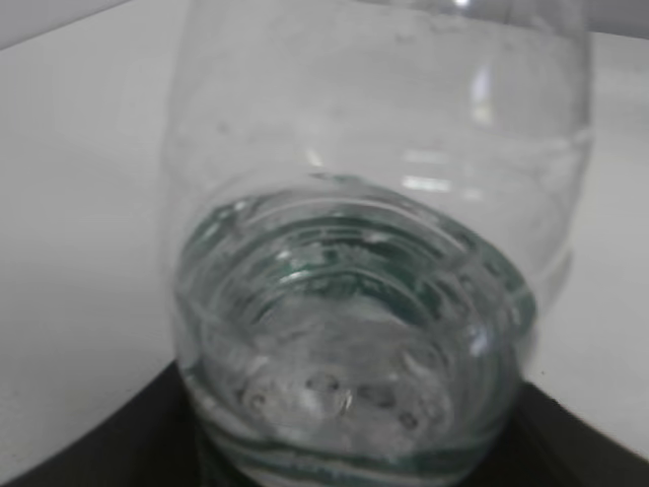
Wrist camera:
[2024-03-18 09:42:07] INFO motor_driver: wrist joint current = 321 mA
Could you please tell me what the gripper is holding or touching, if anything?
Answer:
A clear, see-through container
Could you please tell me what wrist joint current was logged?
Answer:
The logged wrist joint current was 321 mA.
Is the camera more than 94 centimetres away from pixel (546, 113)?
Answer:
Nope.
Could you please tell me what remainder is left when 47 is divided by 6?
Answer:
The remainder is 5 when 47 is divided by 6.
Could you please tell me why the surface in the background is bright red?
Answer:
It isn't red; it's whitish-grey.
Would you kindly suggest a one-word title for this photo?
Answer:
Transparency
